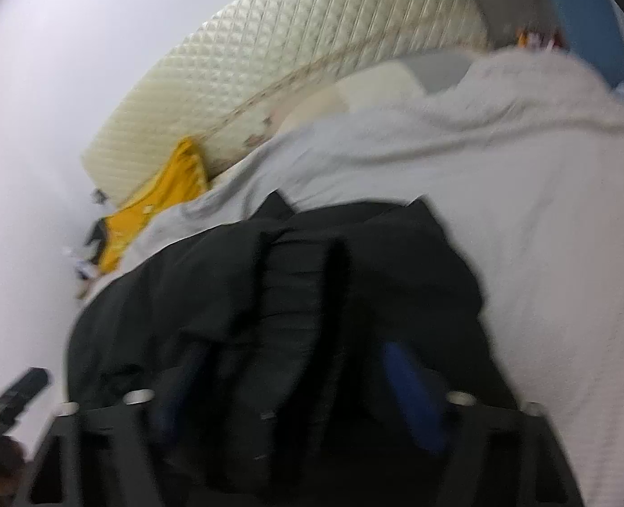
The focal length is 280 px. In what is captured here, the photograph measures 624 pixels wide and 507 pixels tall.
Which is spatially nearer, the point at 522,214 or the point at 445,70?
the point at 522,214

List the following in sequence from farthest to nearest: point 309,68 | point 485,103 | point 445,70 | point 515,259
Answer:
point 309,68 → point 445,70 → point 485,103 → point 515,259

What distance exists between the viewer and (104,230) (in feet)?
3.82

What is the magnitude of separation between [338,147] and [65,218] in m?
1.66

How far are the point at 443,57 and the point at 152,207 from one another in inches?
39.29

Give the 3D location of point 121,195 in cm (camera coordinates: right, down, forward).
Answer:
(-87.1, -28.0, 103.4)

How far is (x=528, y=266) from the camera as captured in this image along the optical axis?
188 mm

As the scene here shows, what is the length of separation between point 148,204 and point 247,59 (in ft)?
2.07

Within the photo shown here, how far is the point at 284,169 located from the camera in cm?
46.4

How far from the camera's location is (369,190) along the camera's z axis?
369 millimetres

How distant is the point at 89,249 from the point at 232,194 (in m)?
1.30

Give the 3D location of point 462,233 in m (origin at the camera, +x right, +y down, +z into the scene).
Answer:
(0.154, -0.022, 0.252)

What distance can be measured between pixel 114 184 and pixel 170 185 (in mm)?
470

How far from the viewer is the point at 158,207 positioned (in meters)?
0.81

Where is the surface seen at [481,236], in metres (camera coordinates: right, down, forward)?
(0.168, -0.019, 0.236)

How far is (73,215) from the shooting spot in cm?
120.3

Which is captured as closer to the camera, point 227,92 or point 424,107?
point 424,107

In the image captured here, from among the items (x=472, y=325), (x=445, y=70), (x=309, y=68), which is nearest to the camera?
(x=472, y=325)

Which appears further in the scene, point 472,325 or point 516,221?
point 516,221

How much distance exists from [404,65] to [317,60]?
328 mm

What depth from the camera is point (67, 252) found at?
89.7 cm

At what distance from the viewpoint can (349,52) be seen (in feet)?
2.23

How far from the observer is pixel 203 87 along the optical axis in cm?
76.6
